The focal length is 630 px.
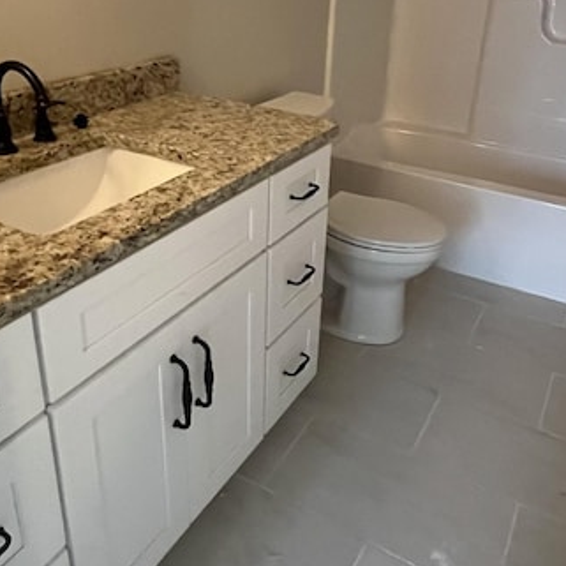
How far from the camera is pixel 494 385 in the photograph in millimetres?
2007

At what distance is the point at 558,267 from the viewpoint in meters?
2.34

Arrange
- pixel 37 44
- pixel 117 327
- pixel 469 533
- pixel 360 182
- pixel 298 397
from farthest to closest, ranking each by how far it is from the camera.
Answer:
pixel 360 182, pixel 298 397, pixel 469 533, pixel 37 44, pixel 117 327

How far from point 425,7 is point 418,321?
4.97 feet

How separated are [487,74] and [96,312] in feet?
7.96

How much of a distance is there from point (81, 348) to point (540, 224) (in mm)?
1858

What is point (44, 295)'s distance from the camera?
2.83 feet

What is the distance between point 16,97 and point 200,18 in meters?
0.64

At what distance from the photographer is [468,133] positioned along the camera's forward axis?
2950 millimetres

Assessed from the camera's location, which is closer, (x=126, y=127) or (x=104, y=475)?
(x=104, y=475)

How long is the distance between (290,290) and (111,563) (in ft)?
2.15

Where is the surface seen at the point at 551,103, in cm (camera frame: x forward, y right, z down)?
(273, 121, -81)

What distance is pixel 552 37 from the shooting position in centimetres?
260

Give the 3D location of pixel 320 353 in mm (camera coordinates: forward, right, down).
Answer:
(2115, 123, 217)

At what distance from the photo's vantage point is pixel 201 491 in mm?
1431

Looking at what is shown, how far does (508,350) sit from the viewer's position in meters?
2.15

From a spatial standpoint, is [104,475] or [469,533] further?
[469,533]

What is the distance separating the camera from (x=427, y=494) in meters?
1.67

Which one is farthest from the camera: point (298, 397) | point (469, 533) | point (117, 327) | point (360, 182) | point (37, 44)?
point (360, 182)

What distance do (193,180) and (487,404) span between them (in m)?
1.23

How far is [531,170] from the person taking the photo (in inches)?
112

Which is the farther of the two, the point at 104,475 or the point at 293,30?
the point at 293,30

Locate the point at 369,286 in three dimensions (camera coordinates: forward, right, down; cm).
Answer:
(208, 28, 0)
